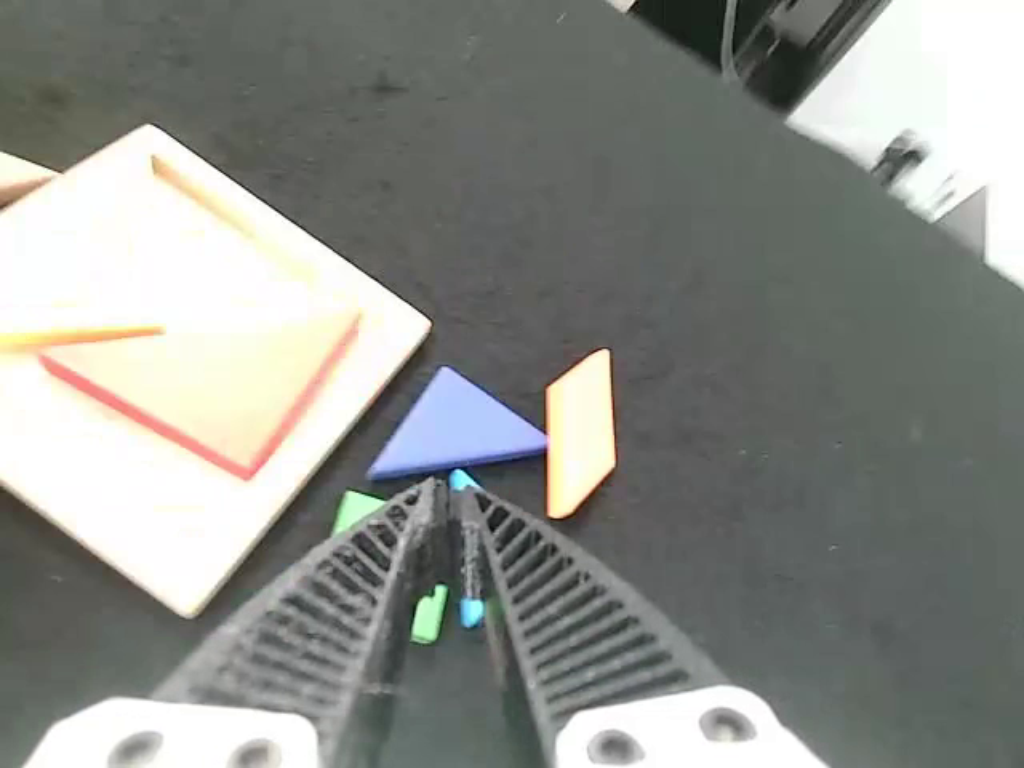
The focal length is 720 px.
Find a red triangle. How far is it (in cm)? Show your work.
Pixel: (226, 392)
Endpoints: (198, 332), (214, 463)
Size in pixels = √((214 − 198)² + (463 − 332)²) = 132 px
Actual size ≈ 4.2 cm
Depth = focal length × actual size / size in pixels = 720 × 4.2 / 132 = 22.9 cm
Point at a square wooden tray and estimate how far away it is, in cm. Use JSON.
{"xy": [144, 224], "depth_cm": 23.6}
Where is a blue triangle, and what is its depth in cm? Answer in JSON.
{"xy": [456, 424], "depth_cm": 23.9}
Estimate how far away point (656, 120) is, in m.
0.349
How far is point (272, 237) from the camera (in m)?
0.250
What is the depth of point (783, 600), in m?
0.258
